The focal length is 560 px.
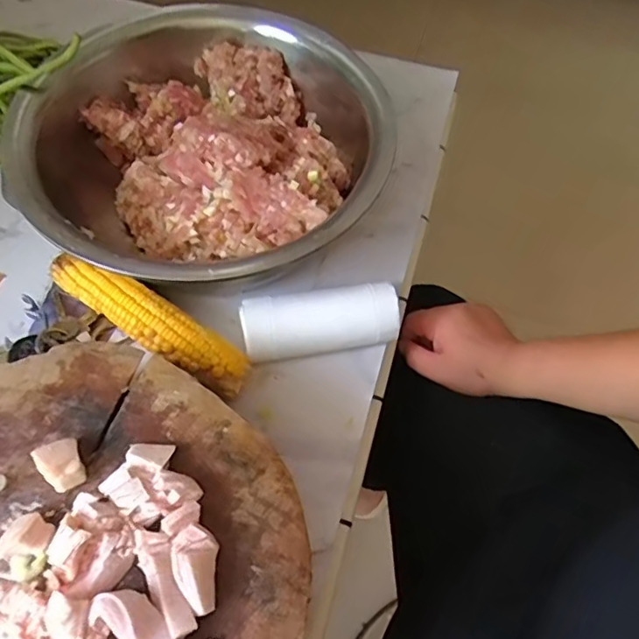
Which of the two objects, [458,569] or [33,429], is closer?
[33,429]

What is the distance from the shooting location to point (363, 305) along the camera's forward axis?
1.471 ft

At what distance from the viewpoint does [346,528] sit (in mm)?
402

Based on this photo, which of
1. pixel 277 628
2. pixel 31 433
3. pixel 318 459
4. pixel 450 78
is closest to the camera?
pixel 277 628

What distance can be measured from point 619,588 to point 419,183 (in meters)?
0.413

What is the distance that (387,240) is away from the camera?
20.88 inches

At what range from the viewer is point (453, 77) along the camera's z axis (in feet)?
2.087

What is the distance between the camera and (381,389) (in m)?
0.459

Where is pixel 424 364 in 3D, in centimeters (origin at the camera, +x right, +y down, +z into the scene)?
(9.2, 3.9, 48.7)

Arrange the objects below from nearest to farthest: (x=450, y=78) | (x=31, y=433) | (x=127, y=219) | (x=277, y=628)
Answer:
1. (x=277, y=628)
2. (x=31, y=433)
3. (x=127, y=219)
4. (x=450, y=78)

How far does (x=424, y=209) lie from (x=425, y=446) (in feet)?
0.770

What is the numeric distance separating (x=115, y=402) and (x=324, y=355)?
0.585 ft

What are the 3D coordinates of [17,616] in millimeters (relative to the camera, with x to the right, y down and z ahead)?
(-145, 143, 268)

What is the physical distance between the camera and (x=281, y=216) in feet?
1.427

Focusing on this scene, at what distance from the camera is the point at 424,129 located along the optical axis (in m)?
0.610

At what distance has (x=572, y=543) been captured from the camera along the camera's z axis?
326mm

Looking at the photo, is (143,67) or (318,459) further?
(143,67)

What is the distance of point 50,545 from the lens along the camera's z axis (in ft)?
0.954

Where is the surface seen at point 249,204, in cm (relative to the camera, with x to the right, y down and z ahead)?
(-5.5, -8.9, 43.1)

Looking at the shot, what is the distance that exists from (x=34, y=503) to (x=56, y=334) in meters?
0.174

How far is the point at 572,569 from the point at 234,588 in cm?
18.4

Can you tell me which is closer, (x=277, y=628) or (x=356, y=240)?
(x=277, y=628)

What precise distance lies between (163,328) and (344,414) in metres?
0.155
